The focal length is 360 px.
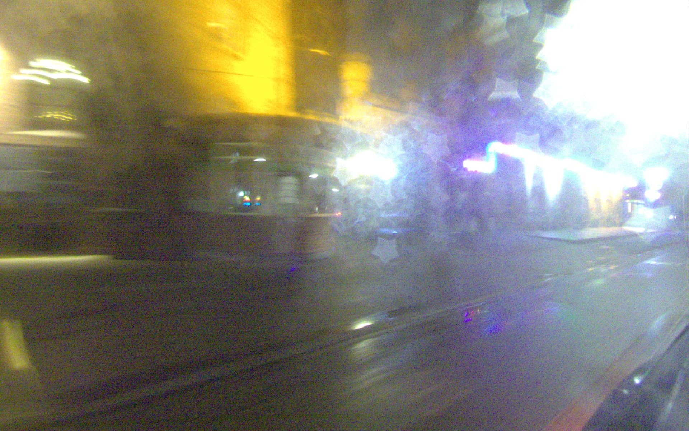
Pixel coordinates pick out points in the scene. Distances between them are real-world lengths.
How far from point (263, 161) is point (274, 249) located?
6.73ft

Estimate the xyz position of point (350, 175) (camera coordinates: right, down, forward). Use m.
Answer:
(0.42, -1.46, 15.01)

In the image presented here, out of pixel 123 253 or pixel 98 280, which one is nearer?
pixel 98 280

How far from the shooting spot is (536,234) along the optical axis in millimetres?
18573

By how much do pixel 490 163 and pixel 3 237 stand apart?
20.7 m

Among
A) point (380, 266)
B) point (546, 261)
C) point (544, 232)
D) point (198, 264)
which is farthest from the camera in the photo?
point (544, 232)

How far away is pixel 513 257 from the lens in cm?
1117

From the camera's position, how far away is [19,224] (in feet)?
26.8

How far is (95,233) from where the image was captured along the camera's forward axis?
8491 mm

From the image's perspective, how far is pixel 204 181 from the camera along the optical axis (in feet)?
31.5

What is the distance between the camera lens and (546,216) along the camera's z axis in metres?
24.3

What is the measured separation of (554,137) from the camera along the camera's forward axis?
25888 millimetres

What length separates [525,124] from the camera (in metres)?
22.1

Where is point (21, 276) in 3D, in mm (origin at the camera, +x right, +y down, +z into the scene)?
(-6031, 1182, 6753)

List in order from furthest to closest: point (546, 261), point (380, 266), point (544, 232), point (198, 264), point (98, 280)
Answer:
point (544, 232), point (546, 261), point (380, 266), point (198, 264), point (98, 280)

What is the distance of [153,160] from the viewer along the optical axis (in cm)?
850

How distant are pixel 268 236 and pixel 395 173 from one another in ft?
96.0

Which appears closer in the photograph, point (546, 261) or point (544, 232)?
point (546, 261)

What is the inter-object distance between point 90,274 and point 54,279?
57 cm

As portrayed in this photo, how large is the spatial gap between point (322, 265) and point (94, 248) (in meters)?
5.45

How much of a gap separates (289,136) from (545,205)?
915 inches

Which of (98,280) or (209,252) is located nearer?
(98,280)

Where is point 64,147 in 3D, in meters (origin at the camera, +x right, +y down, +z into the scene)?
(-6.41, -1.43, 8.30)
